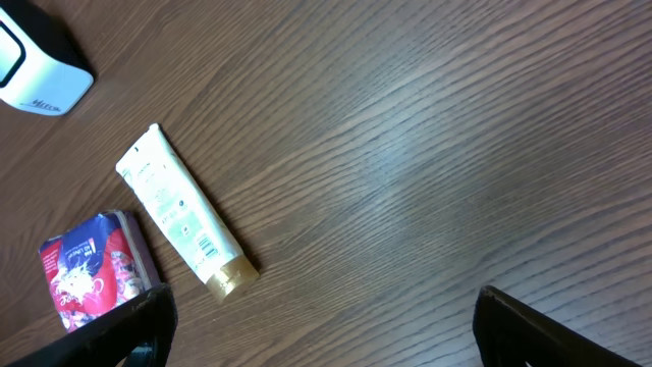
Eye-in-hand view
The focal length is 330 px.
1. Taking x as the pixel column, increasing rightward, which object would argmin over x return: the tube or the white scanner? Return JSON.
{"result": "the white scanner"}
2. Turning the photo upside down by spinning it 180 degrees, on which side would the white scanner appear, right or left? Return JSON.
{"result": "right"}
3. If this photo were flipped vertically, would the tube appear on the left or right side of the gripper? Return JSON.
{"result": "left"}
